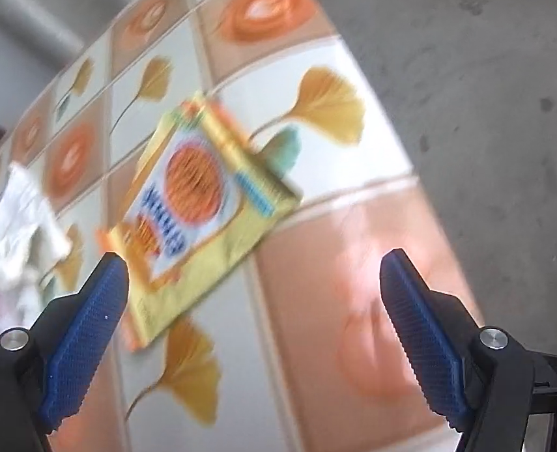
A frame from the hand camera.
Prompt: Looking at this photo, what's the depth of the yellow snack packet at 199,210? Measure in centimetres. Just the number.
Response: 19.5

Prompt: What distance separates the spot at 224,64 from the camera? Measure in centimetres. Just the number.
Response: 22.4

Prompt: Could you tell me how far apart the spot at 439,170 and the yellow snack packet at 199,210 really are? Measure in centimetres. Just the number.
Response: 50.9

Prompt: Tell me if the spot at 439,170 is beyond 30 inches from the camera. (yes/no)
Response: no

